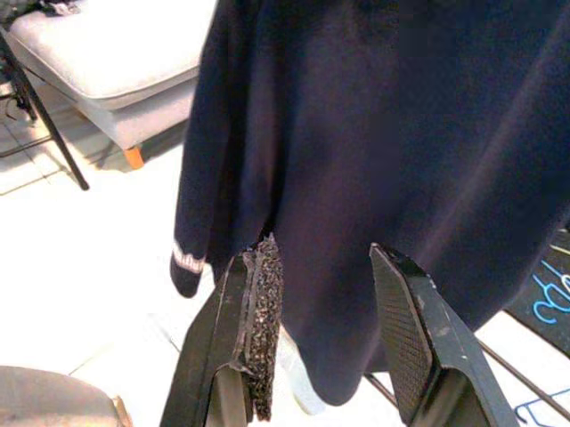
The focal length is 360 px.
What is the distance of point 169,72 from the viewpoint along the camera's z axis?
0.918 metres

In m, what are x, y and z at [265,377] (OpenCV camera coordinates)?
(-0.004, 0.035, 0.075)

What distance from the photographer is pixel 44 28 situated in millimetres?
911

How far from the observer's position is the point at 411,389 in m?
0.076

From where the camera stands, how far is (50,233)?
943 millimetres

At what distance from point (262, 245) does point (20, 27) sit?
3.938ft

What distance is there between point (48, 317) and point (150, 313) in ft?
0.728

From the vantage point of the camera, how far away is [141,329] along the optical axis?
0.832 metres

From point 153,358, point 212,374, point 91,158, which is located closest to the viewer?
point 212,374

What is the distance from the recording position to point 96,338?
0.795 metres

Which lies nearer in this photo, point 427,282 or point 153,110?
point 427,282

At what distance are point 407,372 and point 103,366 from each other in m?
0.855

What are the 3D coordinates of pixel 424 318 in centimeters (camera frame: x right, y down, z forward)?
(2.9, 2.3, 7.5)

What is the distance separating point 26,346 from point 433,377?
0.953 metres

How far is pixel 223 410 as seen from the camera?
67mm

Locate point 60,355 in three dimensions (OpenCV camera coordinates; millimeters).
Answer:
(-480, 312, 768)

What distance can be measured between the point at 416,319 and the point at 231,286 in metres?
0.041

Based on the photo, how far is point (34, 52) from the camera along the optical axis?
911mm

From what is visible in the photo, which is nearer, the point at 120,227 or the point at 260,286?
the point at 260,286

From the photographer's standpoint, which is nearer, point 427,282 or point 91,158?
point 427,282

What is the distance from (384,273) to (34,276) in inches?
39.77

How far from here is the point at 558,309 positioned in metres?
0.843

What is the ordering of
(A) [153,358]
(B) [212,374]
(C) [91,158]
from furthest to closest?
(C) [91,158] > (A) [153,358] > (B) [212,374]
